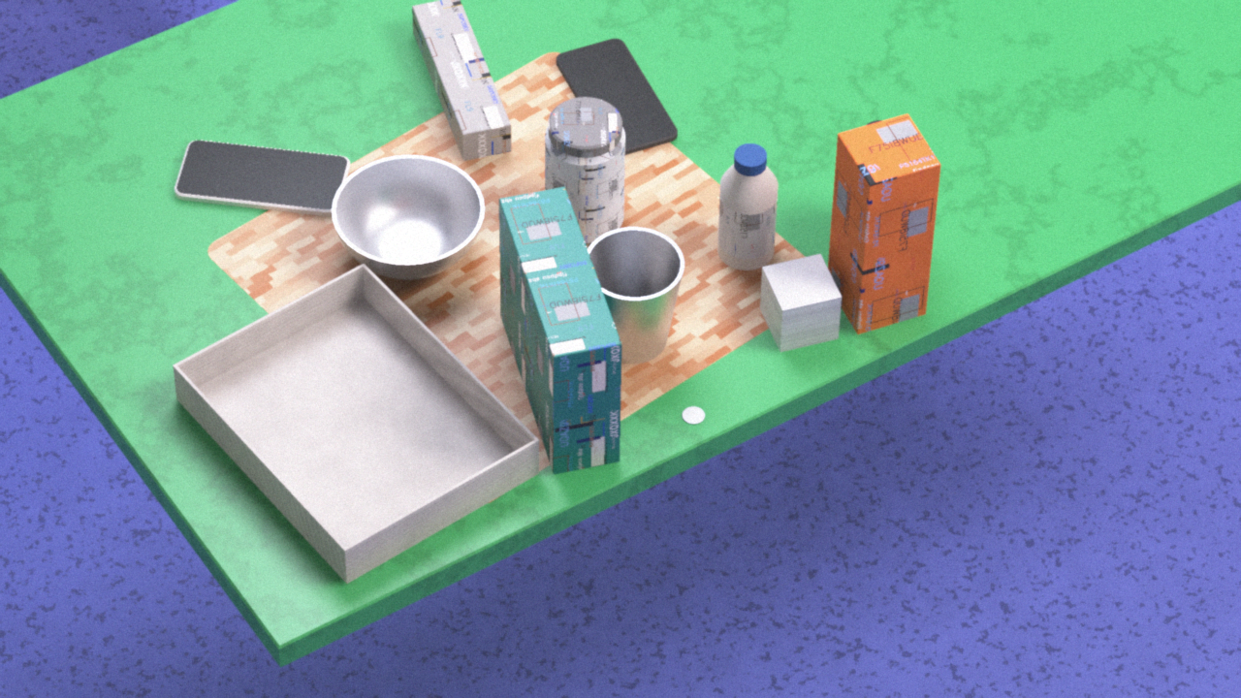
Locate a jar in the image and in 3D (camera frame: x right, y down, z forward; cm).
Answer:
(588, 162), at (-3.0, -17.1, 365.1)

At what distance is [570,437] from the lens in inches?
138.29

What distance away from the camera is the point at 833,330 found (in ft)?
11.965

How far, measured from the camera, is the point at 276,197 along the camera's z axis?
3759 millimetres

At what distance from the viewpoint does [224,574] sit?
346.7 cm

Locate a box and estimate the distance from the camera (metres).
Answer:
(883, 222), 3.560 metres

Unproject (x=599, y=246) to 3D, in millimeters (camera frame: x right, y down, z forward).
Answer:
(-19, -92, 3604)

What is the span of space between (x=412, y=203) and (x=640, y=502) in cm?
80.0

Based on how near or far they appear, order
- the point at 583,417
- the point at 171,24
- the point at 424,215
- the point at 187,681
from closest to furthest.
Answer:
the point at 583,417 → the point at 424,215 → the point at 187,681 → the point at 171,24

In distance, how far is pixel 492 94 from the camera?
3.815 metres

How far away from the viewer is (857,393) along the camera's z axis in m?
4.567

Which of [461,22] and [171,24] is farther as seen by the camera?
[171,24]

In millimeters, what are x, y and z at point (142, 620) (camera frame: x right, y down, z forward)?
(-519, 295, 4333)

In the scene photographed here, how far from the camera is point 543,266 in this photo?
3.500 m

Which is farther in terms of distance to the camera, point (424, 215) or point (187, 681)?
point (187, 681)

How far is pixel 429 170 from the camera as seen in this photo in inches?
147.11

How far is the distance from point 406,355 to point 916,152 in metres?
0.500

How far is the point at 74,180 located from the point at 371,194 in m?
0.289

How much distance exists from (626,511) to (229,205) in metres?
0.842
